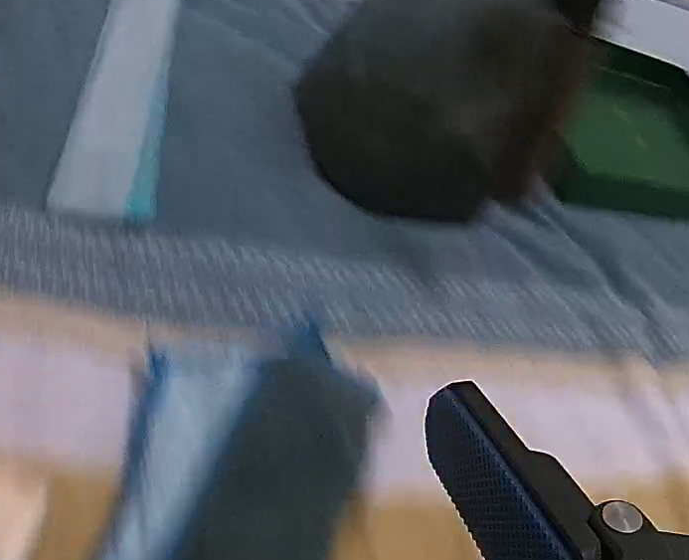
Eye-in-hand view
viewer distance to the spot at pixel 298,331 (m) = 0.337
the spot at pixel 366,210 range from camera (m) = 0.420
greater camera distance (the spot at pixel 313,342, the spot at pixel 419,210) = spot at pixel 419,210
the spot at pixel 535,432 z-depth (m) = 0.332
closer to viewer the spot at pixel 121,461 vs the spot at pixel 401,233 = spot at pixel 121,461
